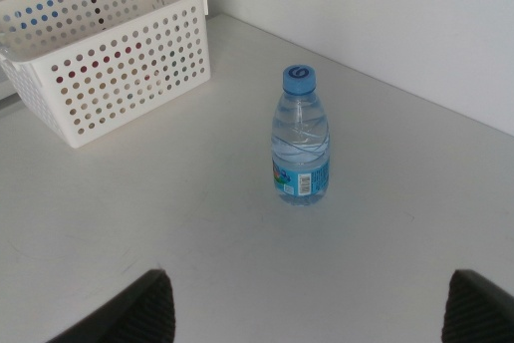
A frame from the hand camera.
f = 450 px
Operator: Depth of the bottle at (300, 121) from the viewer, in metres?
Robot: 0.436
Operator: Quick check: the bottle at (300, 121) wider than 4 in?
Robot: no
